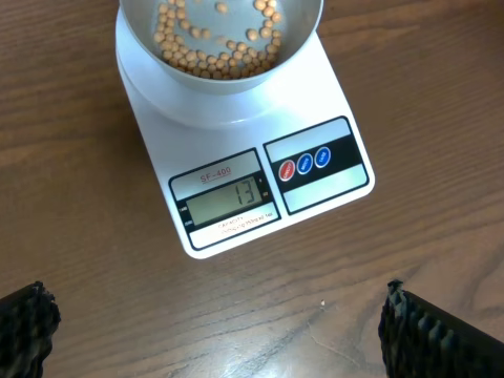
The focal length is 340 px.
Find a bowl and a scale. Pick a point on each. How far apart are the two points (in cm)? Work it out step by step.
Bowl: at (229, 24), depth: about 23.7 cm
Scale: at (258, 156), depth: about 24.7 cm
Gap across the image: about 9.4 cm
Depth gap = 24.7 - 23.7 = 1.0 cm
Distance = sqrt(gap across the image^2 + depth gap^2) = sqrt(9.4^2 + 1.0^2) = 9.5 cm
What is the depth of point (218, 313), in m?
0.25
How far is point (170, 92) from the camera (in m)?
0.23
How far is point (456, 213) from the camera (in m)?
0.27
